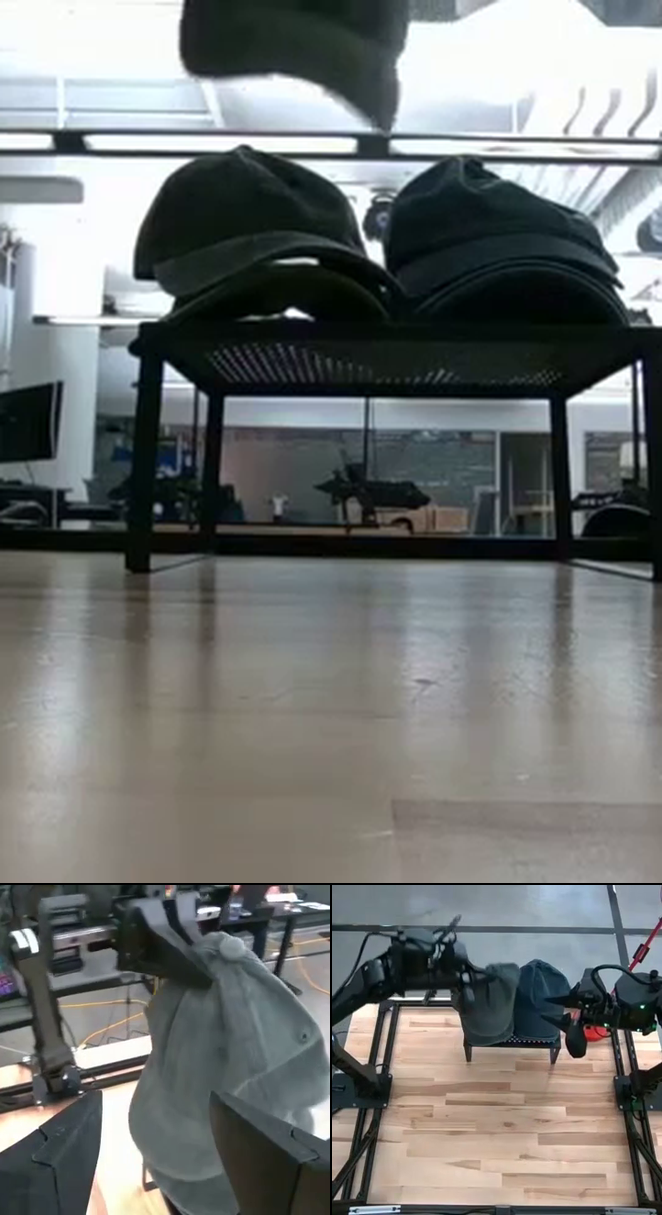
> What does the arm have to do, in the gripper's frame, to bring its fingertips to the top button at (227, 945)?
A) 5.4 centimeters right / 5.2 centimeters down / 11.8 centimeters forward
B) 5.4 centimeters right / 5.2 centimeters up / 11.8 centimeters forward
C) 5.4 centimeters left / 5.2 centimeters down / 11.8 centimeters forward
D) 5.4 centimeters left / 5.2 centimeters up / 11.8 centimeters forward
B
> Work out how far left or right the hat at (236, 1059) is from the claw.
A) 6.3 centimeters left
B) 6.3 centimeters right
B
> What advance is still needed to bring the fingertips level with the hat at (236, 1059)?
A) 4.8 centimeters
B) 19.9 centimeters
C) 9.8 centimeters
C
